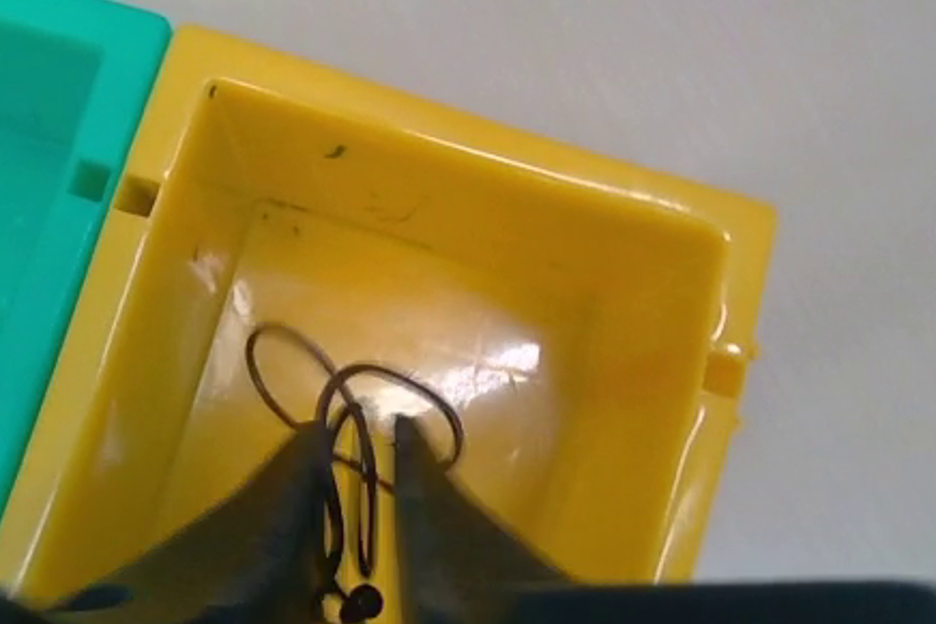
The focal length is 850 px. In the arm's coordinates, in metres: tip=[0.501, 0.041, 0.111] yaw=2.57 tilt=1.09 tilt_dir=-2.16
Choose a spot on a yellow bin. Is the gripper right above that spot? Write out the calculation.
Yellow bin: pixel (572, 292)
Where the gripper would land: (358, 467)
Offset right in the picture ≈ 0.053 m
Offset up in the picture ≈ 0.043 m
Picture right, in the arm's axes = (cos(yaw), sin(yaw)) = (cos(2.57), sin(2.57)) = (-0.841, 0.541)
Picture up, in the arm's axes = (-sin(yaw), cos(yaw)) = (-0.541, -0.841)
Move = offset right · picture right + offset up · picture up = 0.053 · (-0.841, 0.541) + 0.043 · (-0.541, -0.841) = (-0.068, -0.007) m
Target = tip + move = (0.501, 0.041) + (-0.068, -0.007) = (0.433, 0.034) m
Length of the move = √((-0.068)² + (-0.007)²) = 0.068 m
Lined up (within 0.02 m)? 0.068 ≥ 0.02, so no
